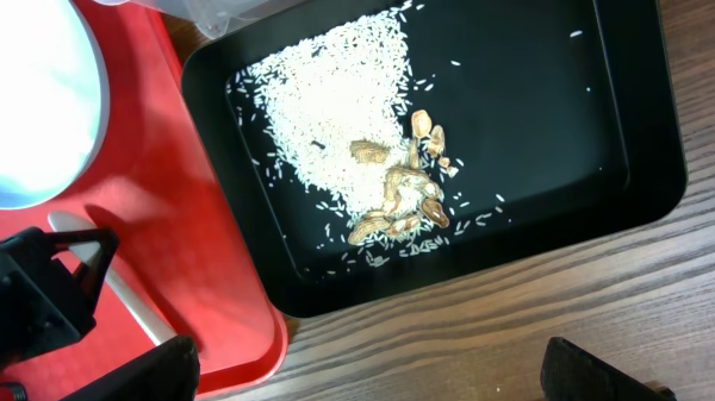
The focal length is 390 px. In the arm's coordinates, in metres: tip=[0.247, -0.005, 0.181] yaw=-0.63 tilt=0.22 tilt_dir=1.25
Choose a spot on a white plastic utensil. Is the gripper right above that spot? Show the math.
White plastic utensil: pixel (67, 221)
Where the gripper would land: (389, 207)
Offset right in the picture: about -0.252 m
Offset up in the picture: about -0.018 m
Picture right, in the arm's axes = (cos(yaw), sin(yaw)) = (cos(-0.63), sin(-0.63)) = (0.808, -0.589)
Picture up, in the arm's axes = (-sin(yaw), cos(yaw)) = (0.589, 0.808)
Move = offset right * picture right + offset up * picture up = -0.252 * (0.808, -0.589) + (-0.018) * (0.589, 0.808) = (-0.214, 0.134) m
Target = tip + move = (0.247, -0.005) + (-0.214, 0.134) = (0.033, 0.129) m
Distance to move = sqrt((-0.214)^2 + 0.134^2) = 0.252 m
Lined up (within 0.02 m)? 0.252 >= 0.02, so no
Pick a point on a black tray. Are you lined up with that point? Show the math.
Black tray: pixel (552, 107)
Where the gripper would land: (389, 207)
Offset right in the picture: about 0.107 m
Offset up in the picture: about 0.068 m
Picture right, in the arm's axes = (cos(yaw), sin(yaw)) = (cos(-0.63), sin(-0.63)) = (0.808, -0.589)
Picture up, in the arm's axes = (-sin(yaw), cos(yaw)) = (0.589, 0.808)
Move = offset right * picture right + offset up * picture up = 0.107 * (0.808, -0.589) + 0.068 * (0.589, 0.808) = (0.127, -0.008) m
Target = tip + move = (0.247, -0.005) + (0.127, -0.008) = (0.374, -0.013) m
Distance to move = sqrt(0.127^2 + (-0.008)^2) = 0.127 m
Lined up (within 0.02 m)? 0.127 >= 0.02, so no
